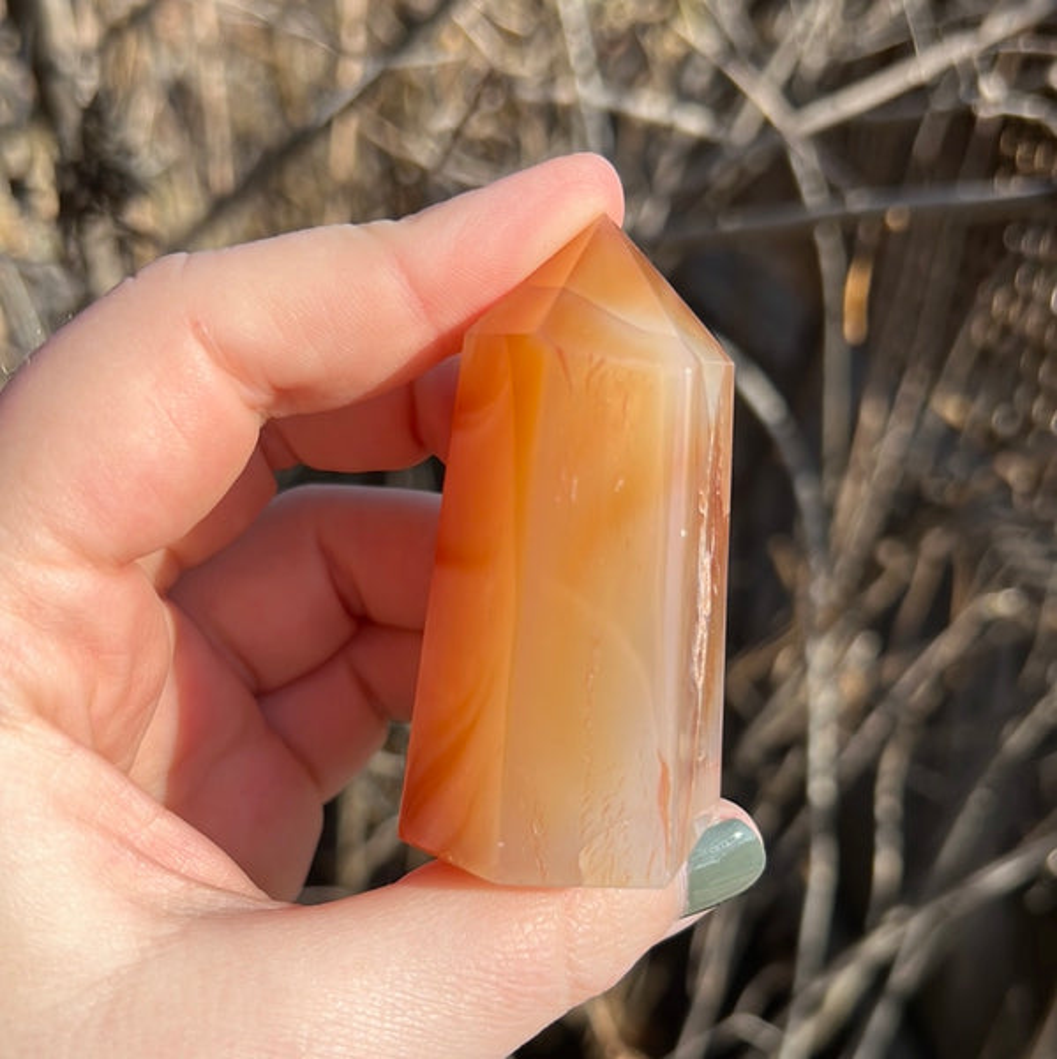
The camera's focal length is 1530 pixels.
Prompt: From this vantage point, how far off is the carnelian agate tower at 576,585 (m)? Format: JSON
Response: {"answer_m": 0.160}

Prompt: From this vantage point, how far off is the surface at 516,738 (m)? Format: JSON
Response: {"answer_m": 0.162}

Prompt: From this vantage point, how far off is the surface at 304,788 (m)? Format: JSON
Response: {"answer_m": 0.223}

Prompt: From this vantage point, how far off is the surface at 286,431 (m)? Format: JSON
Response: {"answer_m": 0.219}

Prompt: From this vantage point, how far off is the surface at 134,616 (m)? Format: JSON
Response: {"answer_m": 0.186}

